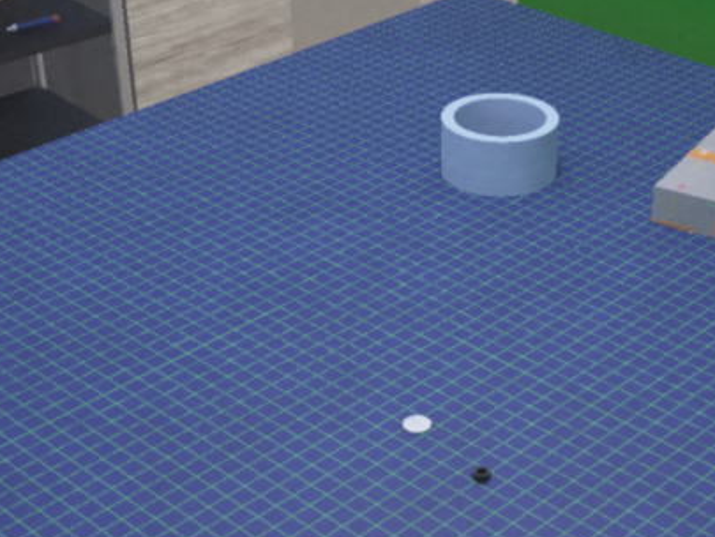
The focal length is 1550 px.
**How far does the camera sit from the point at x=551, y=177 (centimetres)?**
126 centimeters

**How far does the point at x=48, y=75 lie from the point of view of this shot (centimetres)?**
287 centimeters

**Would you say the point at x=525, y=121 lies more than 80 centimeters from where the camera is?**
Yes

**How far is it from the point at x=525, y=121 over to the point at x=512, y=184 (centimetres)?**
8 centimeters

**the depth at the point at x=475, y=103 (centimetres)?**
129 centimeters

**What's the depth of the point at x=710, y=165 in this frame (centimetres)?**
121 centimeters

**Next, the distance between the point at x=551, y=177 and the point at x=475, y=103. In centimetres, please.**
9 centimeters

